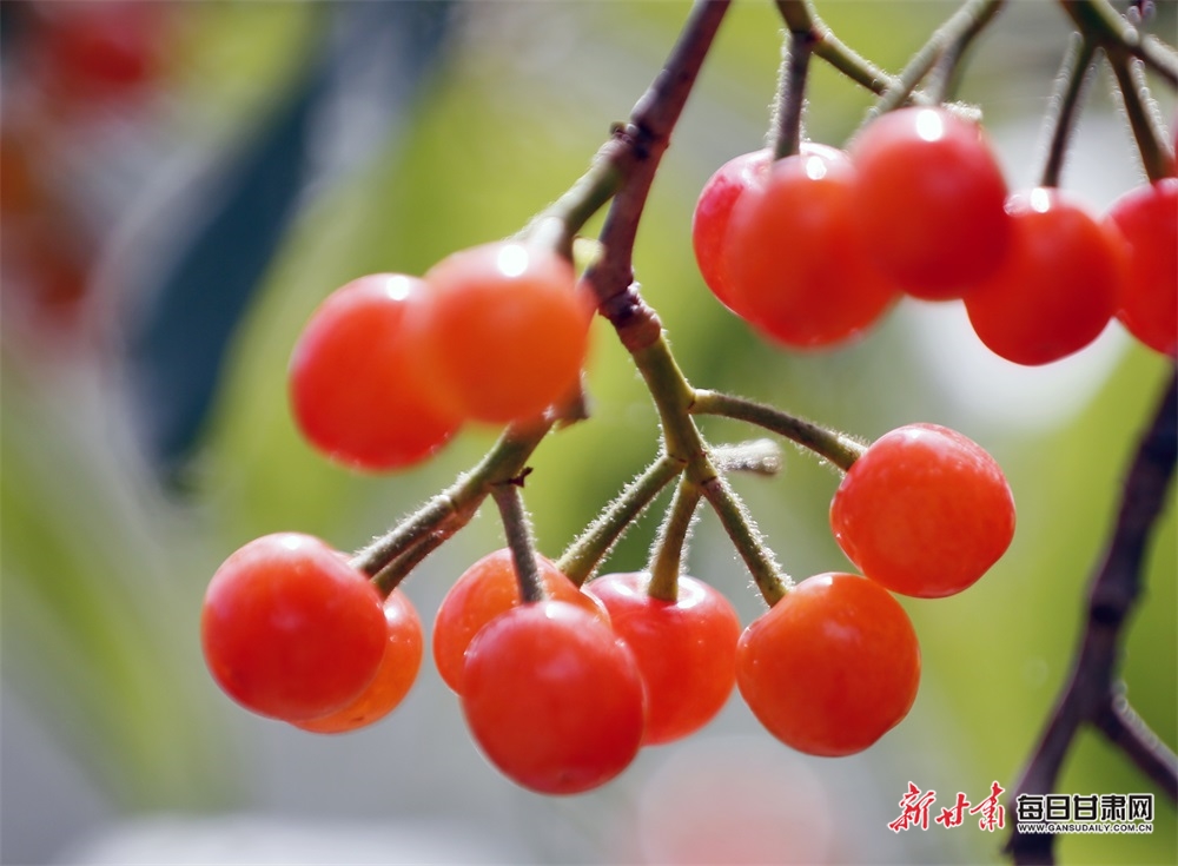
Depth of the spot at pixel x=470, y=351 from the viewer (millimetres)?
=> 75 millimetres
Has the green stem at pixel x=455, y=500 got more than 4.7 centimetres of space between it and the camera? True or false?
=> true
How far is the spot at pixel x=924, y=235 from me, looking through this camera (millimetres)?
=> 78 millimetres
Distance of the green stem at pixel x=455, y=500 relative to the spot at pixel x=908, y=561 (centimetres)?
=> 2 centimetres
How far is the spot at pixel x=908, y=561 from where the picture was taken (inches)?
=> 4 inches
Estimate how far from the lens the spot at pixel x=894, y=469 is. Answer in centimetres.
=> 9 centimetres
